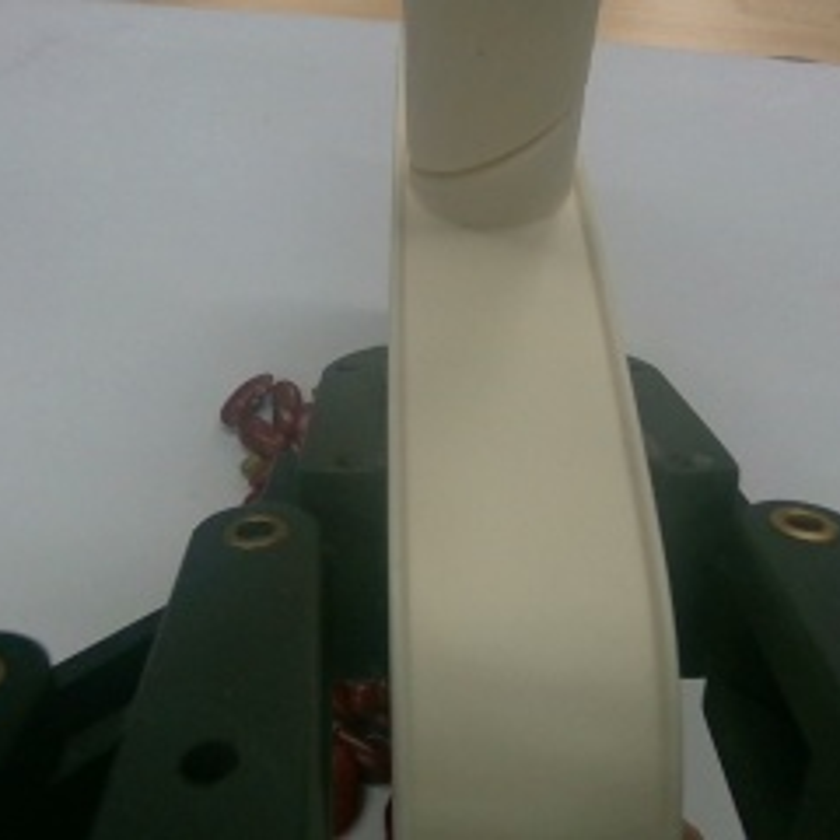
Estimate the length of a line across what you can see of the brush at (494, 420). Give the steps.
Physical size ≈ 2.6 cm
Edges: (390, 420), (638, 420)
Size in pixels = 638 - 390 = 248 px
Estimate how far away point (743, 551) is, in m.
0.071
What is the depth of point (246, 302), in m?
0.214
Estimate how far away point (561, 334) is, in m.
0.085
